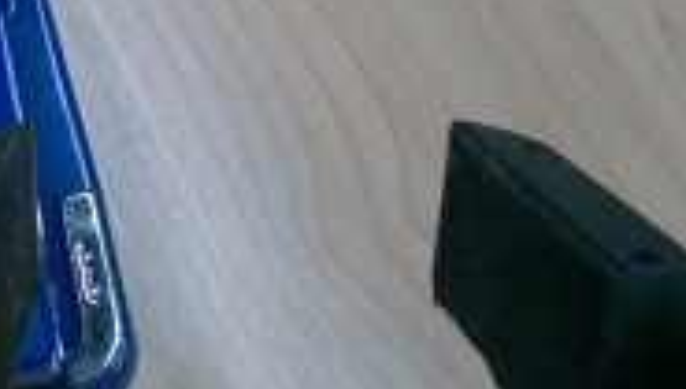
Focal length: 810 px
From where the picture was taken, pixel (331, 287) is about 22 cm away.
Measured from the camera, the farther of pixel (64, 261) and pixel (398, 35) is pixel (398, 35).
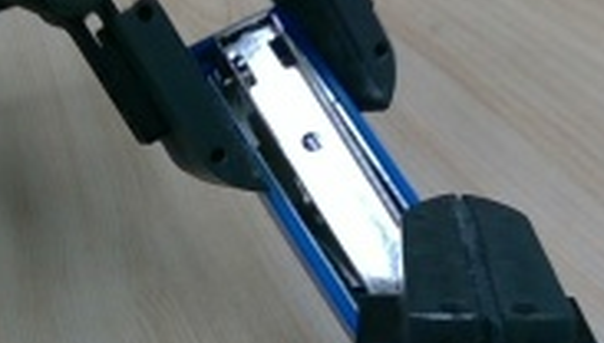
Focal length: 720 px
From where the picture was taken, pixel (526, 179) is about 22 cm away.
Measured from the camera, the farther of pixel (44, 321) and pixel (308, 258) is pixel (44, 321).
